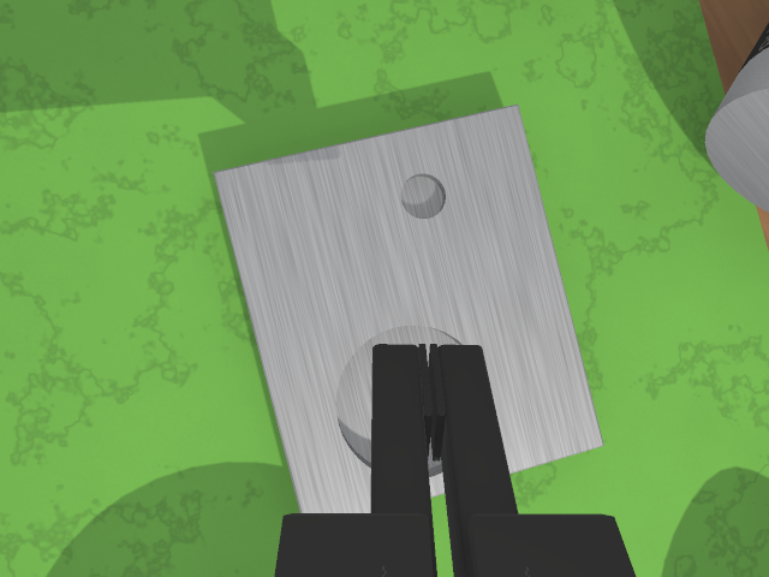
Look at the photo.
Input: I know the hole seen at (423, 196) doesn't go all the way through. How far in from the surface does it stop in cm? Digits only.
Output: 0.4
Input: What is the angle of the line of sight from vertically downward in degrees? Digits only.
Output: 7
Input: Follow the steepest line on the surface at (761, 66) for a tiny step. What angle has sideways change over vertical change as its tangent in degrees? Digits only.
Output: 3
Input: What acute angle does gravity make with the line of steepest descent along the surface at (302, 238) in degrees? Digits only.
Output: 90
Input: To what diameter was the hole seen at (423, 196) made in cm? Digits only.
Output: 1.2
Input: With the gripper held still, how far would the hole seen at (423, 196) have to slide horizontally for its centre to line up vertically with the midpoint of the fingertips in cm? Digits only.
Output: 4.1
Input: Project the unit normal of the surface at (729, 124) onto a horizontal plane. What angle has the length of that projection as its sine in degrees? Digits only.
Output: 90
